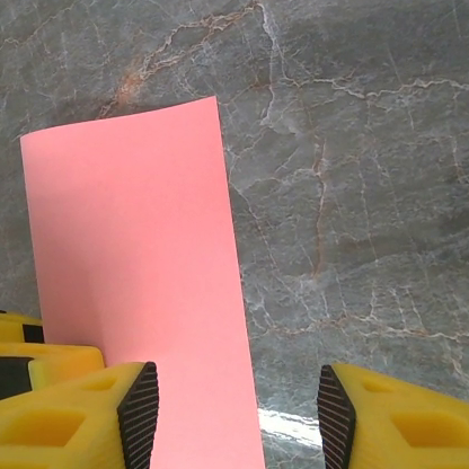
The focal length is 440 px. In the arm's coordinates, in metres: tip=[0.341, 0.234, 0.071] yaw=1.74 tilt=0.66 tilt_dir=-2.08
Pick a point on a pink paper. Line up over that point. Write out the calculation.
Pink paper: at (131, 217)
Where the gripper would land: (326, 318)
Error right in the picture ~ -0.076 m
Error up in the picture ~ 0.031 m
Picture right, in the arm's axes = (cos(yaw), sin(yaw)) = (cos(1.74), sin(1.74)) = (-0.168, 0.986)
Picture up, in the arm's axes = (-sin(yaw), cos(yaw)) = (-0.986, -0.168)
Move = error right * picture right + error up * picture up = -0.076 * (-0.168, 0.986) + 0.031 * (-0.986, -0.168) = (-0.018, -0.080) m
Target = tip + move = (0.341, 0.234) + (-0.018, -0.080) = (0.323, 0.154) m
Length of the move = sqrt((-0.018)**2 + (-0.080)**2) = 0.082 m
Lined up before moving (within 0.02 m)? 0.082 >= 0.02, so no
